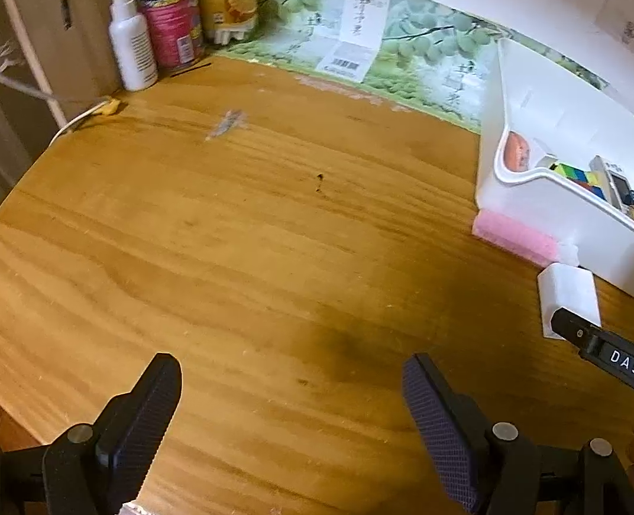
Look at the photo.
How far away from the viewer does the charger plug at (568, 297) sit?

Approx. 0.239 meters.

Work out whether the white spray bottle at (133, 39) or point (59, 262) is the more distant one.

The white spray bottle at (133, 39).

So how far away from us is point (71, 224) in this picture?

Approx. 0.260 meters.

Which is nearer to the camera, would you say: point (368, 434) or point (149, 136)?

Point (368, 434).

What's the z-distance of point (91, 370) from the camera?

Approx. 0.206 meters.

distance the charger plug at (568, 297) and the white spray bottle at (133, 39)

Approx. 0.476 meters.

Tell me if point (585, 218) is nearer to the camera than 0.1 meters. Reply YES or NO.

NO.

